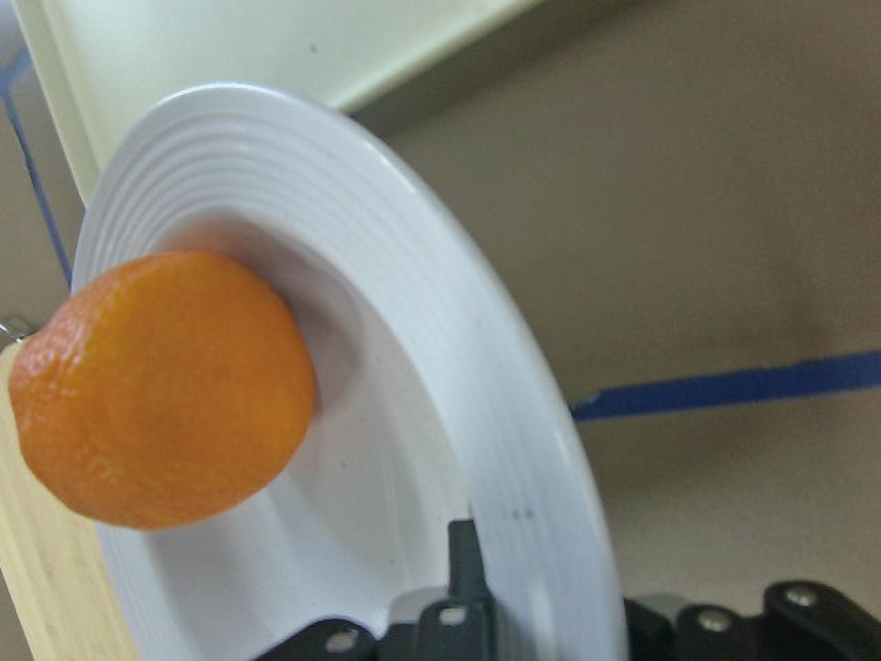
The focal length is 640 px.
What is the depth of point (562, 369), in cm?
21.2
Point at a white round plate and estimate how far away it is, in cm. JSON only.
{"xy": [395, 386], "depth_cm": 17.8}
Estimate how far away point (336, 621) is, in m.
0.111
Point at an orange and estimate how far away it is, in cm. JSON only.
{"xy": [163, 391], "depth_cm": 16.3}
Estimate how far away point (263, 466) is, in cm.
18.3
